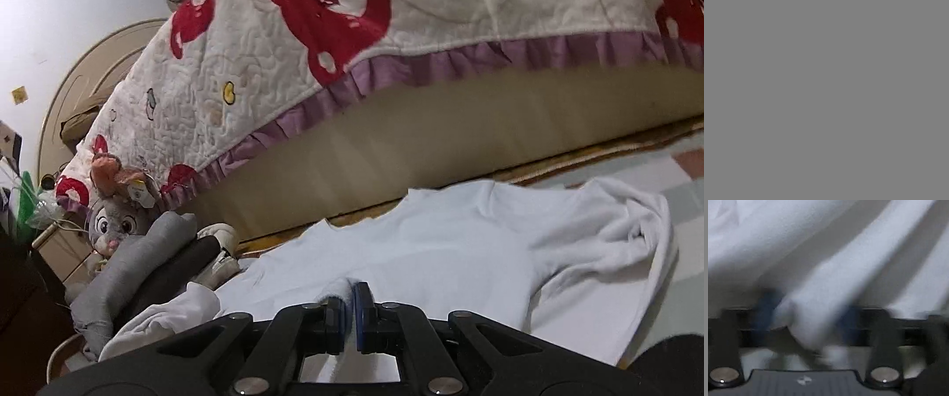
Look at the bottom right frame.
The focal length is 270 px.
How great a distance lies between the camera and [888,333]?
91 millimetres

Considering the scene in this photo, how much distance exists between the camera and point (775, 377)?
67mm

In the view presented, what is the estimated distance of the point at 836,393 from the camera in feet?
0.21

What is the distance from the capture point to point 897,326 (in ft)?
0.31

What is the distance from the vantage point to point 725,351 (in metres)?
0.07

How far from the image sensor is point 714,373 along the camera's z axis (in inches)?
2.57
